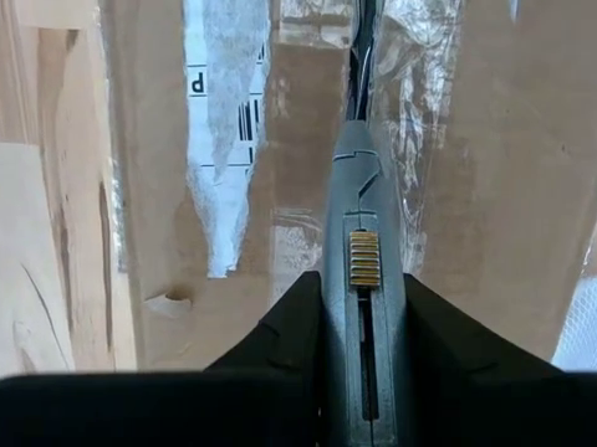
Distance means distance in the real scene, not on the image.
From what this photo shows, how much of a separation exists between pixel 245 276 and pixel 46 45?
0.226 meters

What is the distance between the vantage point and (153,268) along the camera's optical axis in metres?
0.155

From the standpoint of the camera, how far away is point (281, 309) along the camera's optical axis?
0.261 ft

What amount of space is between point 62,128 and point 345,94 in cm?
23.2

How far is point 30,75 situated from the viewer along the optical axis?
10.76 inches

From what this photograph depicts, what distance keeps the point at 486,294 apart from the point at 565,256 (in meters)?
0.030

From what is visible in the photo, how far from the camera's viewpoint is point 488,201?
0.135 meters

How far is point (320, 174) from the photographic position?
139mm

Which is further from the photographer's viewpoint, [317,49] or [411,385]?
[317,49]

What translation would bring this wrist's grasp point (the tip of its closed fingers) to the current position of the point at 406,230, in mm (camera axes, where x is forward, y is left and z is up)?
(33, -22, 16)

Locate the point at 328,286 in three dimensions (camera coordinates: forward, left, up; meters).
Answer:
(0.087, -0.007, -0.014)

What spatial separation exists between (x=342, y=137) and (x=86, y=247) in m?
0.258

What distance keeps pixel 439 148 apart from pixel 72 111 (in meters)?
0.250

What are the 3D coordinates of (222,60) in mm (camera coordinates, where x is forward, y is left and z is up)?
(131, 24, 53)

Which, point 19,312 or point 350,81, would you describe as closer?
point 350,81

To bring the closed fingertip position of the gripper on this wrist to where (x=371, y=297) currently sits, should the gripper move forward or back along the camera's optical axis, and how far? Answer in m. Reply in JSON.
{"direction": "back", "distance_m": 0.025}

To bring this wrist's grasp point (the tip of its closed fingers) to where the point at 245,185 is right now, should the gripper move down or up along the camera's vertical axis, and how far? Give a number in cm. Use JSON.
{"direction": "up", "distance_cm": 3.2}

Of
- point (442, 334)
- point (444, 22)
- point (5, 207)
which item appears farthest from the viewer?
point (5, 207)

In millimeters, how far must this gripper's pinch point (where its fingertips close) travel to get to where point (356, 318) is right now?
28

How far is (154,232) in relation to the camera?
15.1 cm

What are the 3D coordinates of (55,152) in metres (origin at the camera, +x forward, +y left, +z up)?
(0.287, 0.168, 0.050)

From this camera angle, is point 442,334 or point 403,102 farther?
point 403,102

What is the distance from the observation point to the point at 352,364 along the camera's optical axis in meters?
0.075

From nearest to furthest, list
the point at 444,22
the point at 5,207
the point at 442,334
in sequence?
the point at 442,334 < the point at 444,22 < the point at 5,207

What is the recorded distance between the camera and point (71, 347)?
13.15 inches

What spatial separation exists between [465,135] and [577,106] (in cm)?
3.6

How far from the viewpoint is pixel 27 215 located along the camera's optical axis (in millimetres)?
305
